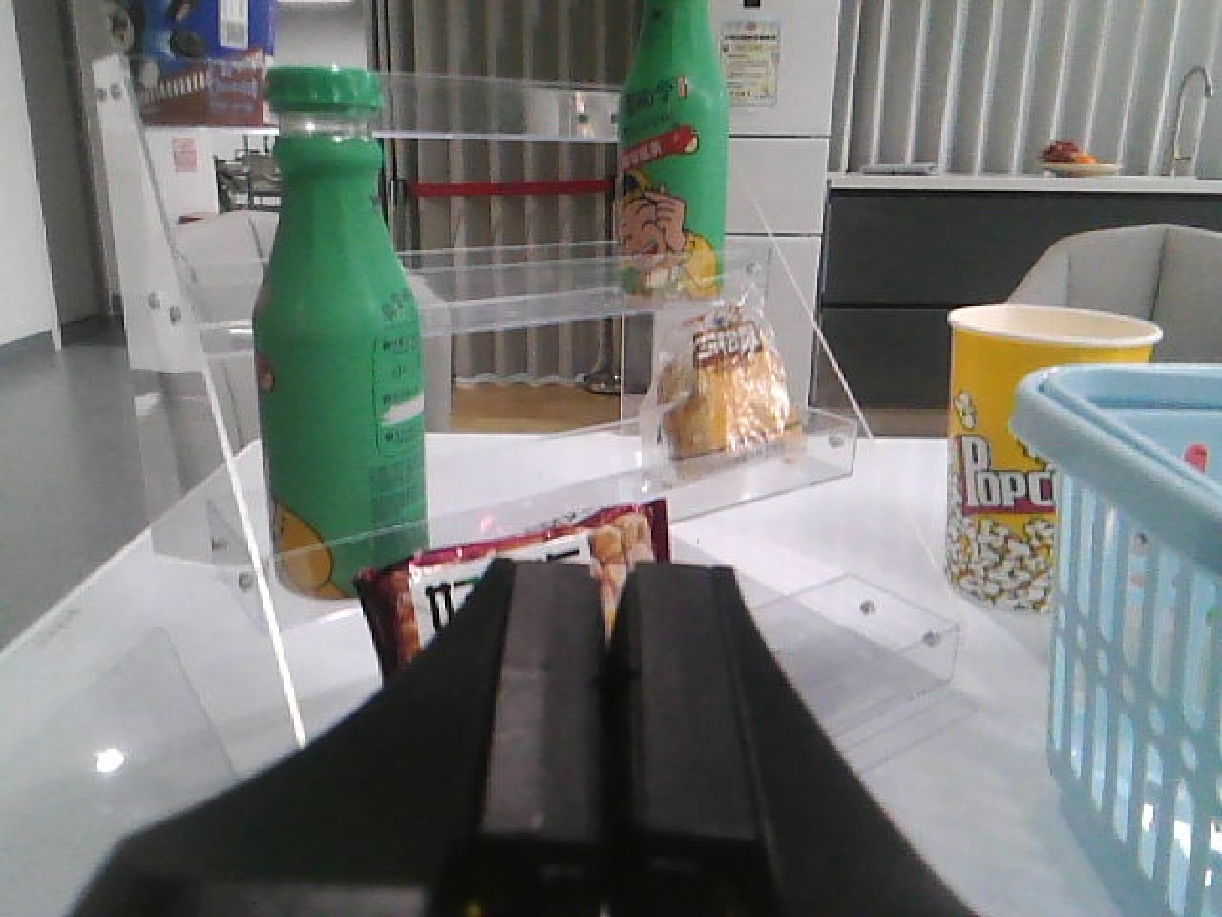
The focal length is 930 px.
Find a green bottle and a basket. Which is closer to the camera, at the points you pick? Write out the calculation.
Green bottle: at (337, 319), depth: about 35.8 cm
Basket: at (1127, 434), depth: about 32.5 cm
Compare the depths: 32.5 < 35.8
Closer: basket
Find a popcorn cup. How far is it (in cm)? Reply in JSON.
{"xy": [999, 505], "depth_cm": 58.3}
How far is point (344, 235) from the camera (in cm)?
36.1
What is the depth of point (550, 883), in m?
0.071
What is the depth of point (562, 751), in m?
0.080
